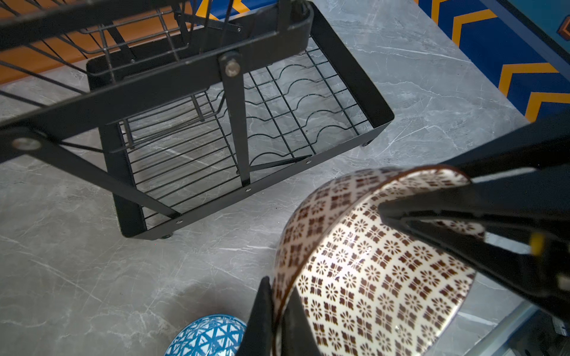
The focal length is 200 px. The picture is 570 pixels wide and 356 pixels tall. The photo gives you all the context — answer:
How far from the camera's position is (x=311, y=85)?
40.1cm

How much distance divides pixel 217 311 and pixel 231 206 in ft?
0.452

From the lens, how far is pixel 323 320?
0.421ft

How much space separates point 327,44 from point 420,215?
1.292 feet

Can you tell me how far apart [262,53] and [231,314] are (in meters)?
0.299

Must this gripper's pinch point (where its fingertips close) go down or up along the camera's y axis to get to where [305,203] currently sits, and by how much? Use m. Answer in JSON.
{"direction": "up", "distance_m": 0.037}

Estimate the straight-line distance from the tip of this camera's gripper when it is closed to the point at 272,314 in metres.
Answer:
0.024

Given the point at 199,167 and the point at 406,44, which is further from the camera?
the point at 406,44

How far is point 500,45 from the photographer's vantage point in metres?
0.472

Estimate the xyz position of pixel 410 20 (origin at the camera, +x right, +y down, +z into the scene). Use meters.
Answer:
(0.335, -0.365, 0.505)

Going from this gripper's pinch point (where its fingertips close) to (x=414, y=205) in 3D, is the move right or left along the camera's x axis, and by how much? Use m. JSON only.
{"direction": "right", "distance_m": 0.071}

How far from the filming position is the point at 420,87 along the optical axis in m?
0.436

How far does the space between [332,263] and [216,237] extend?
214 mm

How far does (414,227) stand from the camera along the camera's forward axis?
11.3 centimetres

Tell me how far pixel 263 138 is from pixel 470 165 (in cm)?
29.4

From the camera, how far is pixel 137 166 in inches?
12.92

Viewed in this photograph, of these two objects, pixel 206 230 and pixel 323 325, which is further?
pixel 206 230

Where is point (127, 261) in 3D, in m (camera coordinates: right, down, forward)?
(-0.217, 0.117, 0.286)

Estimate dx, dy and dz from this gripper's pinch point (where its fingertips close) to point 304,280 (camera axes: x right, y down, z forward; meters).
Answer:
(0.016, 0.013, 0.033)

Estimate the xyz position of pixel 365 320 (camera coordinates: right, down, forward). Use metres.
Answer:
(0.058, 0.092, 0.133)

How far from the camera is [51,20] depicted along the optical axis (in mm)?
66

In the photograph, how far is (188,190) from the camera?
1.061 feet

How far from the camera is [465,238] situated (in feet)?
0.333

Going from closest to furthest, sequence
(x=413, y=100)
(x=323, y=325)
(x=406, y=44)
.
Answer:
(x=323, y=325), (x=413, y=100), (x=406, y=44)

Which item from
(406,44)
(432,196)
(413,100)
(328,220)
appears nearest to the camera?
(328,220)

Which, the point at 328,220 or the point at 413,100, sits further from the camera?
the point at 413,100

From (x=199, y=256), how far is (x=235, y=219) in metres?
0.071
